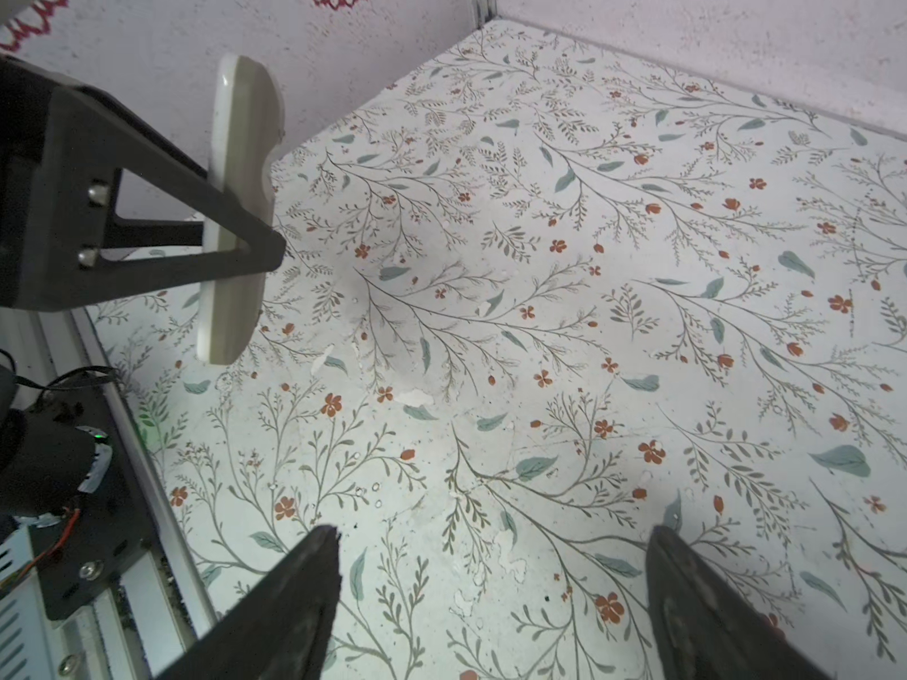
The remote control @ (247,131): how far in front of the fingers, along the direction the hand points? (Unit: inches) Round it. 4 inches
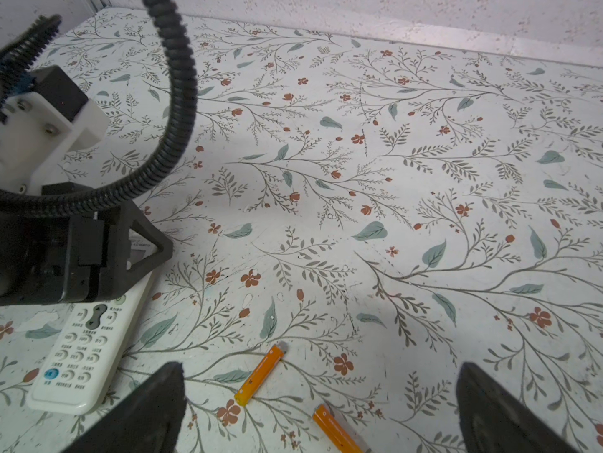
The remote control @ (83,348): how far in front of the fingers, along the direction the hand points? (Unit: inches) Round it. 3 inches
